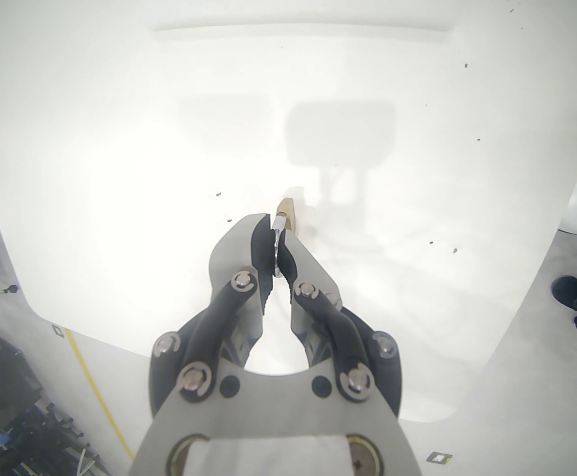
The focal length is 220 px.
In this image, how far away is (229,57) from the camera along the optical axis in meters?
0.14

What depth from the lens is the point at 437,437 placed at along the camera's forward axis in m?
1.14

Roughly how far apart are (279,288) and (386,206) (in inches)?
4.29

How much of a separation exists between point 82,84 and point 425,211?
0.29 m

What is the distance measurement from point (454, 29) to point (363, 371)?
7.15 inches

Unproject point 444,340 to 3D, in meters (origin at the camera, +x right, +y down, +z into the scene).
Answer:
(0.143, 0.089, 0.179)

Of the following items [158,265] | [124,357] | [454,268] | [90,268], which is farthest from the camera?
[124,357]

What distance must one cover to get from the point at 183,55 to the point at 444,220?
0.21m

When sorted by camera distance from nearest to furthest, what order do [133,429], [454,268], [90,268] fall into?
[454,268] < [90,268] < [133,429]

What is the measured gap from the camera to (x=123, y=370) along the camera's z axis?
1663 mm

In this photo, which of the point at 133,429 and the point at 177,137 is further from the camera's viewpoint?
the point at 133,429

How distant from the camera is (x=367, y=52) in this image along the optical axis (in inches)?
4.79

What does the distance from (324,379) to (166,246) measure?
0.19 meters

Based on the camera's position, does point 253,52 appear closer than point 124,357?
Yes

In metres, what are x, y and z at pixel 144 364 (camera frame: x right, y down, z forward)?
(-1.016, 0.959, 1.556)

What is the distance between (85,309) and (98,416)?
3.28 meters

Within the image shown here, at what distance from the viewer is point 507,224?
5.47 inches

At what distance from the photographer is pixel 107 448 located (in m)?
2.60

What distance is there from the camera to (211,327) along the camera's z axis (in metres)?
0.07

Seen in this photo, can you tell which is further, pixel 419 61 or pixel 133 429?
pixel 133 429

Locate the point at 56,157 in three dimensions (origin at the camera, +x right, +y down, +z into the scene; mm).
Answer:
(-220, -78, 195)

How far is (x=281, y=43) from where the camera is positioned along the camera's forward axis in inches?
5.06

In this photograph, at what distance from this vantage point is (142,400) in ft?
5.86
